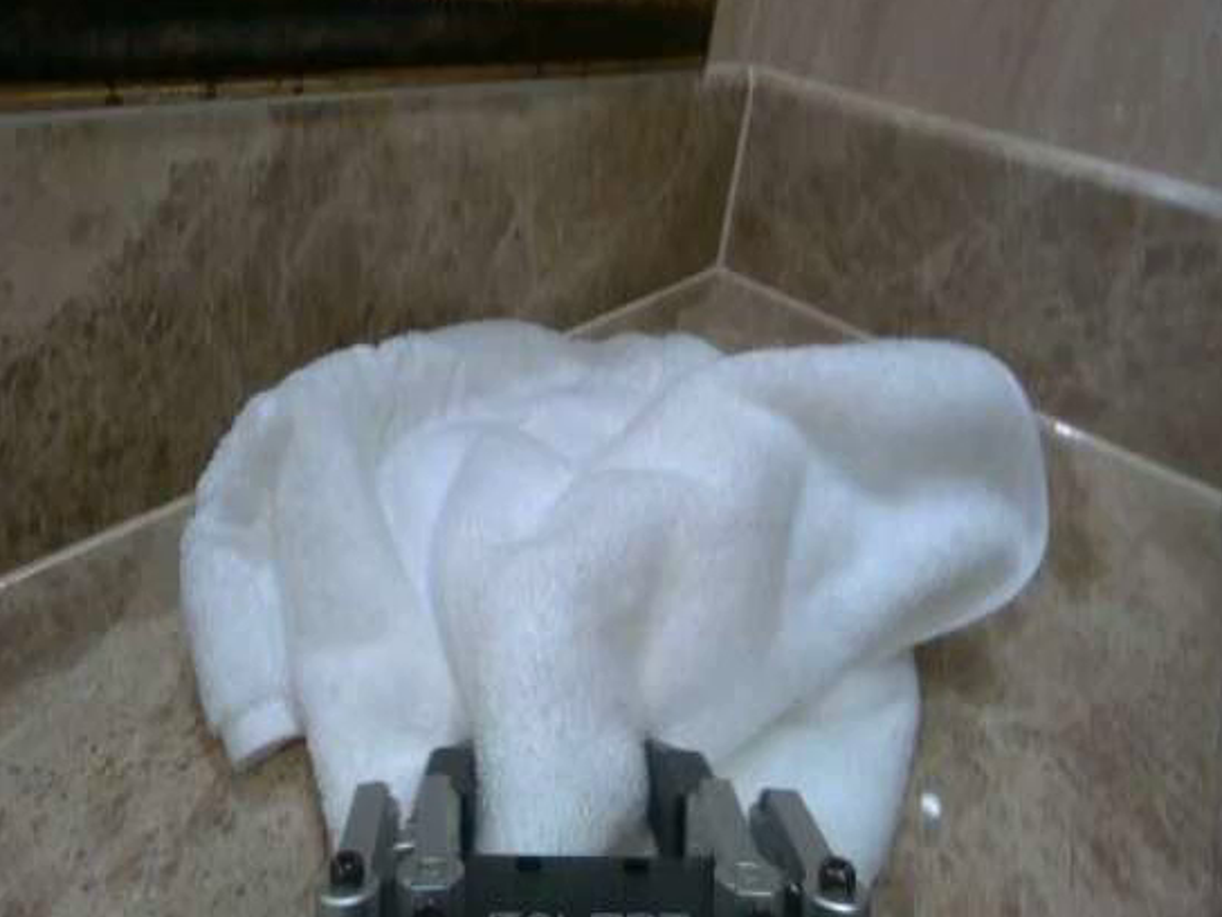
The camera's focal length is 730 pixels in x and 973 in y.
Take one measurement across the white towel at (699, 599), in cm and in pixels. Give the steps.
Actual size ~ 28.4 cm
Edge pixels: (183, 576), (982, 613)
Size in pixels = sqrt((982 - 183)**2 + (613 - 576)**2) = 800 px
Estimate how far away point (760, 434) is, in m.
0.231
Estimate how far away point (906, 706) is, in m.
0.263
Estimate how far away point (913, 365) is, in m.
0.245
